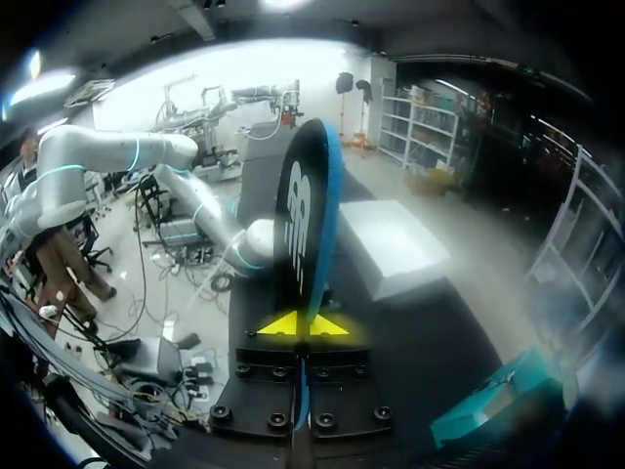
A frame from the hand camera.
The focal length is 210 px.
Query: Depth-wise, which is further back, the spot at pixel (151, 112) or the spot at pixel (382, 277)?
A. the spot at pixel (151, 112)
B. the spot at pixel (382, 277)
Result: A
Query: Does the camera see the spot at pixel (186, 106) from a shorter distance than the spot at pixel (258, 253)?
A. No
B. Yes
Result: A
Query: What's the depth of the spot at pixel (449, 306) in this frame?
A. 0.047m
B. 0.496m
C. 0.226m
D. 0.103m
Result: B
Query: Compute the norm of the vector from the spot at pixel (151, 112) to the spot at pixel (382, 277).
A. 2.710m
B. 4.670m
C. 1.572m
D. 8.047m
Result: B
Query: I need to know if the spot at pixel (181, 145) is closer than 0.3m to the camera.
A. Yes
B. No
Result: B
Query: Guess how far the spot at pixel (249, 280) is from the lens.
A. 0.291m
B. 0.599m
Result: B
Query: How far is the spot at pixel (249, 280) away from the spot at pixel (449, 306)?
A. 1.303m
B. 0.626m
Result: B
